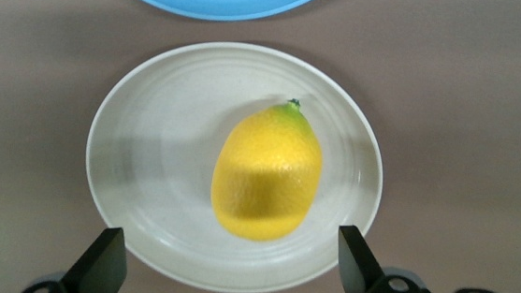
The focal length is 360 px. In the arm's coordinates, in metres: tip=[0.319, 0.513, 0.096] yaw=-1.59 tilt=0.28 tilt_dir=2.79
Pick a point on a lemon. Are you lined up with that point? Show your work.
Lemon: pixel (267, 168)
Going straight down, the gripper lands at: (242, 182)
Error right in the picture ≈ 0.014 m
Error up in the picture ≈ 0.008 m
Picture right, in the arm's axes = (cos(yaw), sin(yaw)) = (cos(-1.59), sin(-1.59)) = (-0.019, -1.000)
Picture up, in the arm's axes = (-sin(yaw), cos(yaw)) = (1.000, -0.019)
Move = error right × picture right + error up × picture up = 0.014 × (-0.019, -1.000) + 0.008 × (1.000, -0.019) = (0.008, -0.014) m
Goal = tip + move = (0.319, 0.513) + (0.008, -0.014) = (0.327, 0.499) m
Length of the move = √(0.008² + (-0.014)²) = 0.016 m
Lined up (within 0.02 m)? 0.016 < 0.02, so yes
